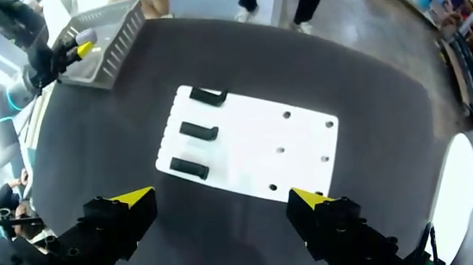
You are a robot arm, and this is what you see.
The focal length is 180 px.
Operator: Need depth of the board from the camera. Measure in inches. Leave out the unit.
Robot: 11.4
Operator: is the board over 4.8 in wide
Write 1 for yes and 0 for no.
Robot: 1
